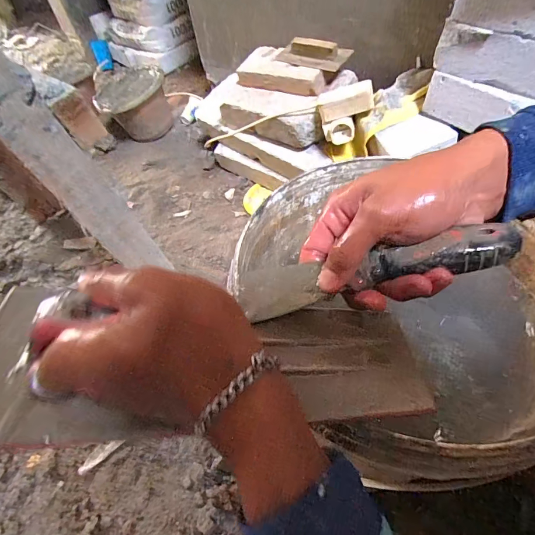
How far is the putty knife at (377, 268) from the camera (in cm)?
24.7
